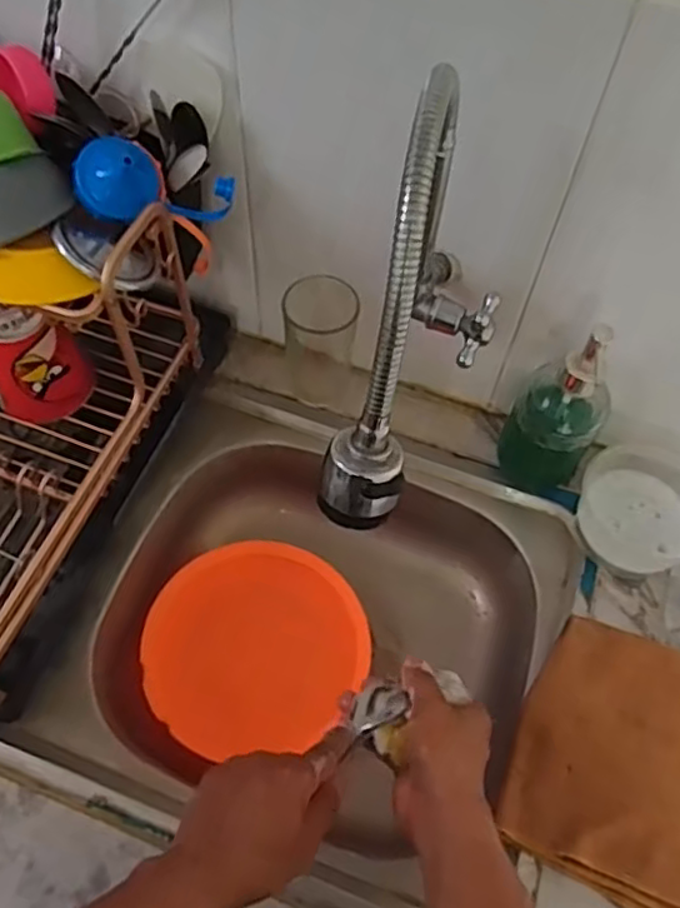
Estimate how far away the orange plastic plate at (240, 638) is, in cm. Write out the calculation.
Opposite edges: (138, 651), (371, 651)
Actual size ≈ 22.4 cm
Size in pixels = 371 - 138 = 233 px
Focal length ≈ 730 px
Depth = focal length * actual size / size in pixels = 730 * 22.4 / 233 = 70.2 cm
